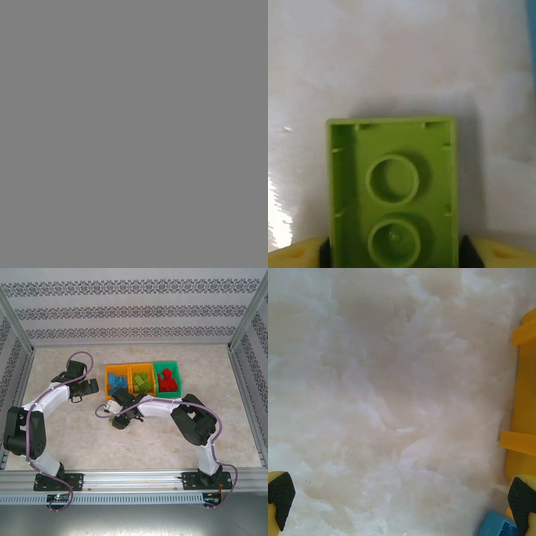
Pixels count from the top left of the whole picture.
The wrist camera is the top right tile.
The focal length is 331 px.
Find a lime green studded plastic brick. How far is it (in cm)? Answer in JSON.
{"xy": [393, 218], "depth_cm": 8.4}
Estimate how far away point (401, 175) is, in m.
0.086
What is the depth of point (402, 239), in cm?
8.6
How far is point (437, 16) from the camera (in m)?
0.092
